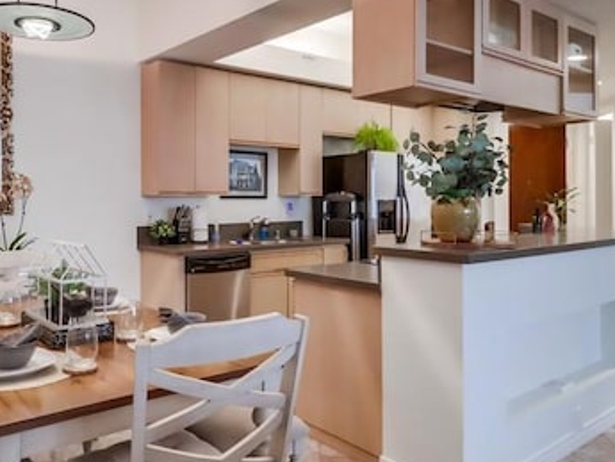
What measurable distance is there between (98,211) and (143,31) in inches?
55.6

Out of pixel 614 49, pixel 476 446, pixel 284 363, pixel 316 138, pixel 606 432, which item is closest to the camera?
pixel 284 363

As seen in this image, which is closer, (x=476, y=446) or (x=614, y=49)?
(x=476, y=446)

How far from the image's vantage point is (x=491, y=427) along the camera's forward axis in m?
2.38

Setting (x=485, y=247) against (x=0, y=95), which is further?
(x=0, y=95)

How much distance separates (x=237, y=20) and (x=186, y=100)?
1065 millimetres

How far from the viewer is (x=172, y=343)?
111cm

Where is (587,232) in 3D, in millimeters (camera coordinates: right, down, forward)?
(1722, 9, 3643)

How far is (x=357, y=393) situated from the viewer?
8.78ft

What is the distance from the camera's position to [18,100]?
349cm

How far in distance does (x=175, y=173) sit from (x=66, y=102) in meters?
0.94

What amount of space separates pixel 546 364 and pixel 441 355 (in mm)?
954

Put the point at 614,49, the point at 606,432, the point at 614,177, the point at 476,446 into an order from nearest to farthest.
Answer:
the point at 476,446
the point at 606,432
the point at 614,49
the point at 614,177

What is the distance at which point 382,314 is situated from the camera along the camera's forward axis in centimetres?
252

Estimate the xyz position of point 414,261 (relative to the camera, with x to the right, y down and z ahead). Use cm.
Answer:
(44, 13, 237)

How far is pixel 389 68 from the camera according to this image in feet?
8.13

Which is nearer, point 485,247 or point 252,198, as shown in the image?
point 485,247

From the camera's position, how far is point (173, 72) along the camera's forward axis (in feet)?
13.1

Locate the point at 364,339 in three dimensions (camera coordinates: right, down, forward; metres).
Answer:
(0.26, 0.51, 2.63)

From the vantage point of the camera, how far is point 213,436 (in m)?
1.76

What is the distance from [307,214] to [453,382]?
336 cm

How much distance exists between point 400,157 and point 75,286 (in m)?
3.93

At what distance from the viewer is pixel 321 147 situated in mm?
5258
